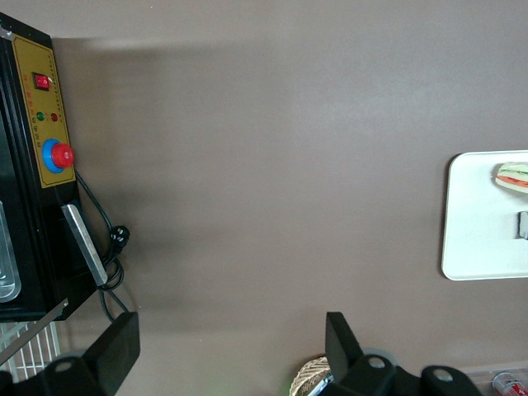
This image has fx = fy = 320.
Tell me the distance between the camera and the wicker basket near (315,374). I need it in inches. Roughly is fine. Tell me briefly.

About 25 inches from the camera.

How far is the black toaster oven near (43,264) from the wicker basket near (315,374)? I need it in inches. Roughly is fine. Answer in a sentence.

I'd say 21 inches.

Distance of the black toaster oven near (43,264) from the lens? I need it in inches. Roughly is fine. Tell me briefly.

Approximately 18 inches.

